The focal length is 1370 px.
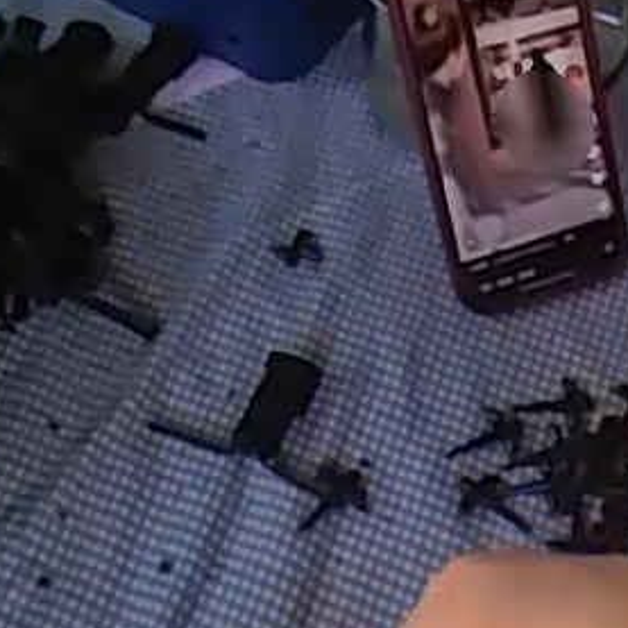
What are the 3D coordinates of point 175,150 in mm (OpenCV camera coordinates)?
(-63, -75, 631)

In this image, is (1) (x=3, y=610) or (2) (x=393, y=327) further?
(2) (x=393, y=327)

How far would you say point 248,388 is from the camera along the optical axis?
55.5cm

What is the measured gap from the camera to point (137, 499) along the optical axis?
536mm

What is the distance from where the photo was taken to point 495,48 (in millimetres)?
529

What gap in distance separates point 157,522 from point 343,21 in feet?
0.793

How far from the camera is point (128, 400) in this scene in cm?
55.7

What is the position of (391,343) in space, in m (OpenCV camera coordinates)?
(0.032, 0.012, 0.567)

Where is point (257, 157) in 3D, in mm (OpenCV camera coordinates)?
(-25, -71, 623)

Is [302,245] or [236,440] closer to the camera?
[236,440]

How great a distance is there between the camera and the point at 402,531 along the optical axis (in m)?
0.520

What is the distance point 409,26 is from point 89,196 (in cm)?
17.1

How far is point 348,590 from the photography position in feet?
1.671

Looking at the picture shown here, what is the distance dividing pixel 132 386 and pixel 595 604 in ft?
1.109

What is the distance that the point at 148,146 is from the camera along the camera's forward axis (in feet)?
2.086

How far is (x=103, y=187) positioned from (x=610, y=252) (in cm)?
22.6

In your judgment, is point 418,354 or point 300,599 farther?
point 418,354

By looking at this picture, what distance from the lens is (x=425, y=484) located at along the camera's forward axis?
0.531 meters

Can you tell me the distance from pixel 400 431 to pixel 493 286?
0.238 feet

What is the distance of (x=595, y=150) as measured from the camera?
1.813 ft

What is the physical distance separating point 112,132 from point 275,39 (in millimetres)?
86
